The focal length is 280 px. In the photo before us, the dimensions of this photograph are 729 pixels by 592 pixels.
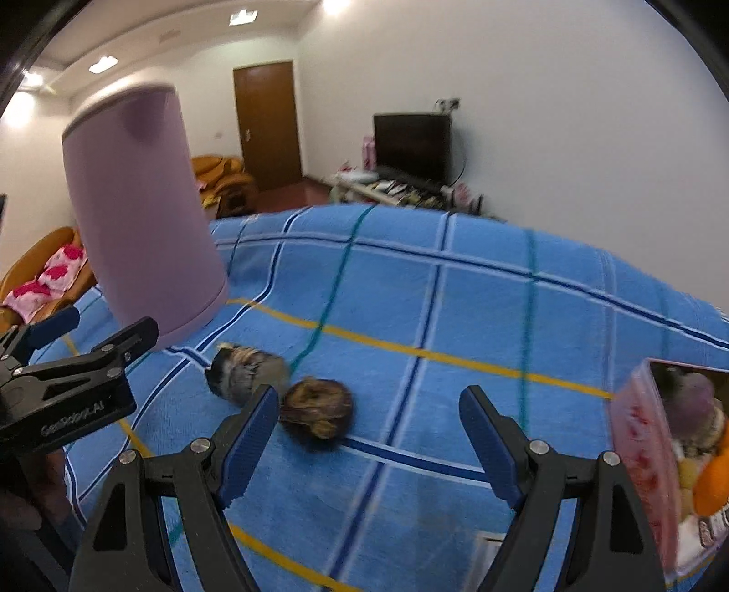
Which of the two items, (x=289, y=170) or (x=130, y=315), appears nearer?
(x=130, y=315)

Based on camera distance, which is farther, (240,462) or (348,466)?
(348,466)

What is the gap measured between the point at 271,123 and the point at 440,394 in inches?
172.90

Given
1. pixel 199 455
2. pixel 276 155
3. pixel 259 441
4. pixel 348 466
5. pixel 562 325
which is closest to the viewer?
pixel 199 455

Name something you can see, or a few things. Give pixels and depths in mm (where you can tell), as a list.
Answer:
- television (413, 145): 1511 mm
- blue checked cloth (456, 319): 201 mm
- pink box (638, 432)
- lilac jug (136, 209)

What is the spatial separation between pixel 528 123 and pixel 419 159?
0.748 metres

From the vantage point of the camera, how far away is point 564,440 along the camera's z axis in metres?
0.130

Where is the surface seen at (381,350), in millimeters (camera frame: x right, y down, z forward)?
(10, 26, 198)

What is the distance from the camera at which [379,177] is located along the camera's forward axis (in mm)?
1935

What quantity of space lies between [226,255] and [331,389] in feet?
0.792

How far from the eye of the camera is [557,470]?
0.057 m

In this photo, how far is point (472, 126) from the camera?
121.4cm

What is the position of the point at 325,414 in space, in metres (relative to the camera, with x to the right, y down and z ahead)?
(-0.022, 0.051, 0.135)

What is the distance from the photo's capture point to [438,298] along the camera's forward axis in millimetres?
210

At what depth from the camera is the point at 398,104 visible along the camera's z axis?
1625 millimetres

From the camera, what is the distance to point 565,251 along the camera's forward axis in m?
0.194

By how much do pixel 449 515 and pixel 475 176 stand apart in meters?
1.631

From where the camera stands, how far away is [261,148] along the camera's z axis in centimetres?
335.7
